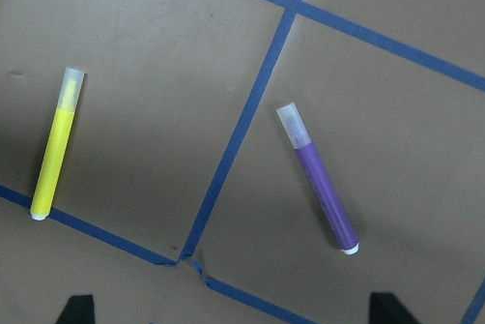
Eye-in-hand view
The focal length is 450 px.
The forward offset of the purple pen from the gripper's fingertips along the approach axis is 20.4 centimetres.
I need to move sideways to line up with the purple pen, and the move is 7.3 centimetres right.
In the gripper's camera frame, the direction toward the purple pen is up.
